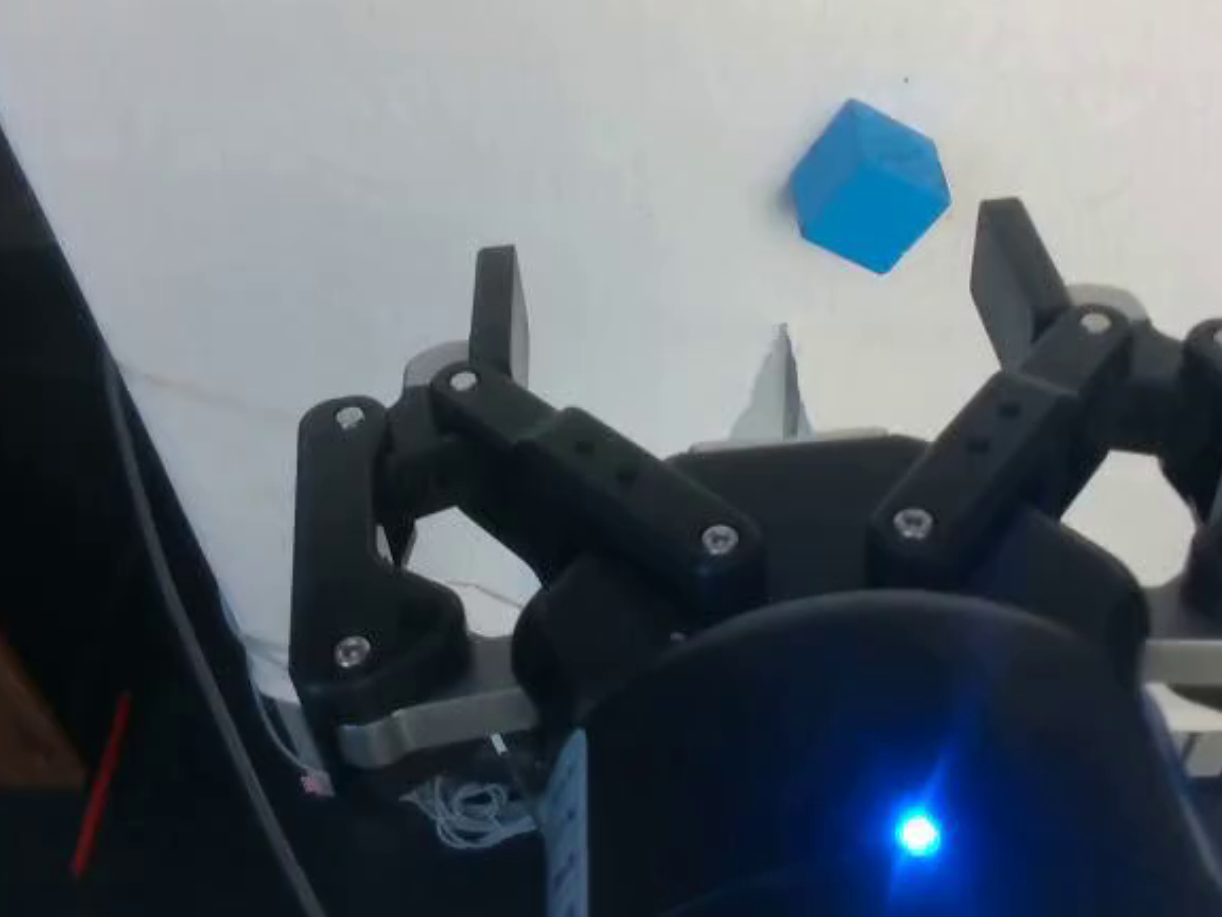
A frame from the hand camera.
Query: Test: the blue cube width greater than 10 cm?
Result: no
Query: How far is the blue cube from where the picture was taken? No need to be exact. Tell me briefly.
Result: Measured from the camera, the blue cube is 57 cm away.
